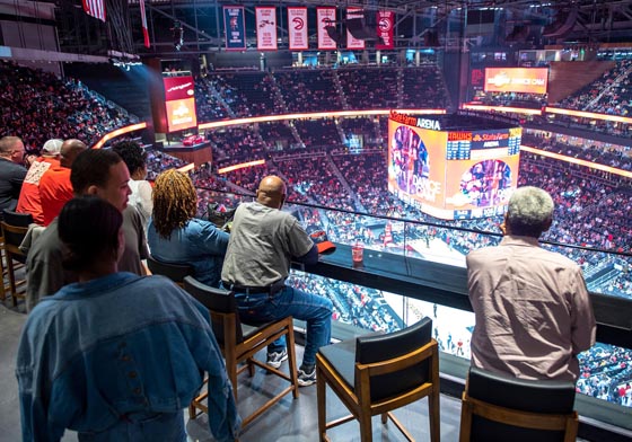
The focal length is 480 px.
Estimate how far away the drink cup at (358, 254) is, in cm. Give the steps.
Edge pixels: (358, 242), (357, 262)
Real span ≈ 14.5 cm
Span in the image = sqrt((358 - 357)^2 + (262 - 242)^2) = 20 px
Distance = focal length * real span / span in the image = 480 * 14.5 / 20 = 348.0 cm
